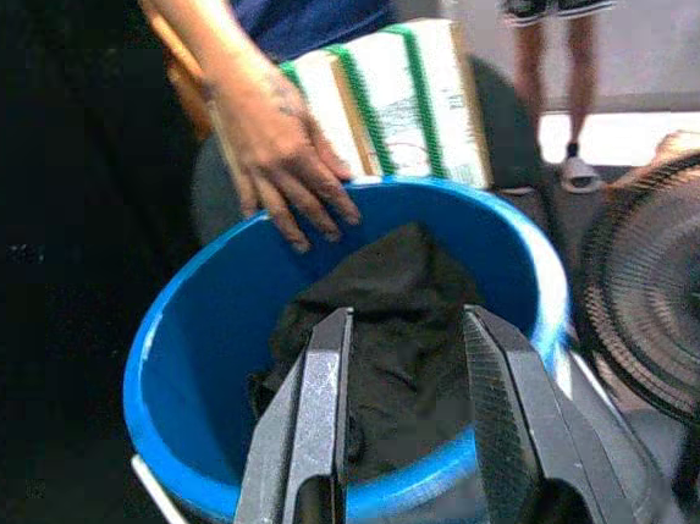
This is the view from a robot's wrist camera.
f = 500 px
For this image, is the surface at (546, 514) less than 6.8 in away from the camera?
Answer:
yes
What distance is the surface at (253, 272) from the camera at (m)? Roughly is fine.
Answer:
0.45
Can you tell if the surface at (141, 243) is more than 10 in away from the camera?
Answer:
yes
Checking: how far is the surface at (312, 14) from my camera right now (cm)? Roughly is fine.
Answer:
63
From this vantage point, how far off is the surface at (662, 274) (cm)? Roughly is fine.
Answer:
58
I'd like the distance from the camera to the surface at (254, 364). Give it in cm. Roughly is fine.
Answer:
46
